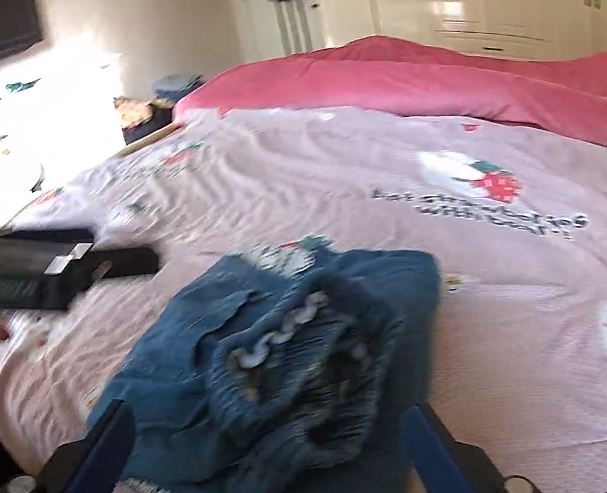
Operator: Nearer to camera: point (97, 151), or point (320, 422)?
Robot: Point (320, 422)
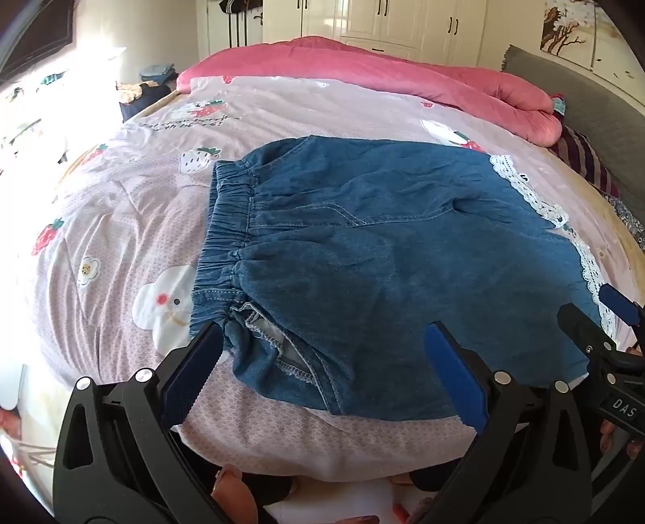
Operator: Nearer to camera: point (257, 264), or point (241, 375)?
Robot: Point (241, 375)
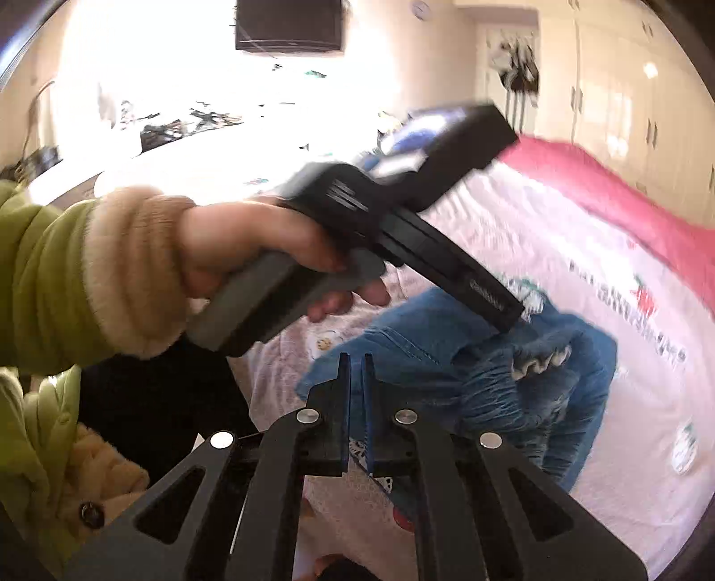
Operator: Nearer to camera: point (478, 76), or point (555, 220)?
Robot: Point (555, 220)
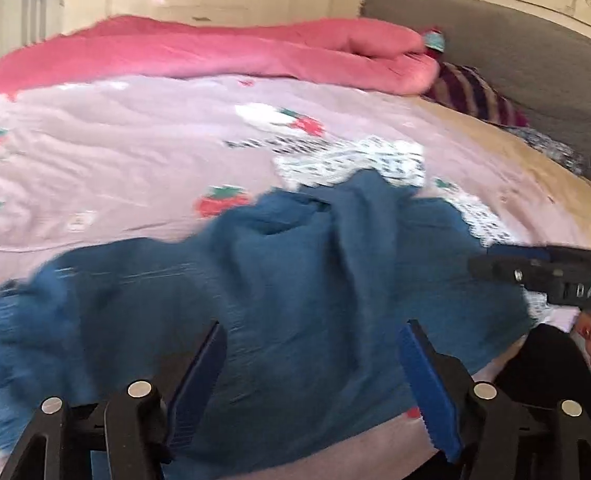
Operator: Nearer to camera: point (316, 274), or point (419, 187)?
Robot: Point (316, 274)
